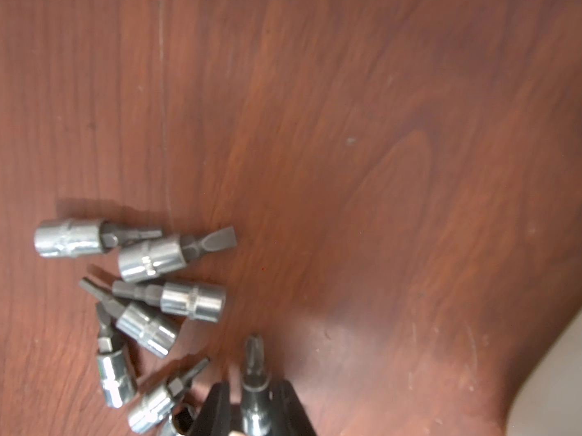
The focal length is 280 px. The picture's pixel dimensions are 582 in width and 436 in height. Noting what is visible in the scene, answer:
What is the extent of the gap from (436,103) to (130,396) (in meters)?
0.131

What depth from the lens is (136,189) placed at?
0.259 feet

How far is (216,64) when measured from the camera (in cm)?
7.4

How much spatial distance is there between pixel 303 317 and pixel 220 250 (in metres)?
0.035

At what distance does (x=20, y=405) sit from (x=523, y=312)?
188 mm

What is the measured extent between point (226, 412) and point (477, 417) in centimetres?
9.4

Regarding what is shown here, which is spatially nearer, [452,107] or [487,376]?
[452,107]

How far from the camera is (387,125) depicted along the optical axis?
0.083m

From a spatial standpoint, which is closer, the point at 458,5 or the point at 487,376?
the point at 458,5

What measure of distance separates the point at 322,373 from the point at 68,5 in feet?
0.423

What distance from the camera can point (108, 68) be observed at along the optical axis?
71mm

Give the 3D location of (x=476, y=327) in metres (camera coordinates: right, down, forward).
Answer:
(0.061, 0.035, 0.100)

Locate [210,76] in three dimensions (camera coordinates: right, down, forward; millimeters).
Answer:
(-22, -36, 75)

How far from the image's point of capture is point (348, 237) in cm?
8.9

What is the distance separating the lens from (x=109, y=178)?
77mm

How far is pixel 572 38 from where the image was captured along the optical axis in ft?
0.273

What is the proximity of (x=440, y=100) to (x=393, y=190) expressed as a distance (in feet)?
0.081

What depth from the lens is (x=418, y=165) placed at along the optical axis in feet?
0.284

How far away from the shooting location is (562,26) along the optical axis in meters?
0.082

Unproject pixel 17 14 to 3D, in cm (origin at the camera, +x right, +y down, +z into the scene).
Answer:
(-7.2, -5.0, 6.6)
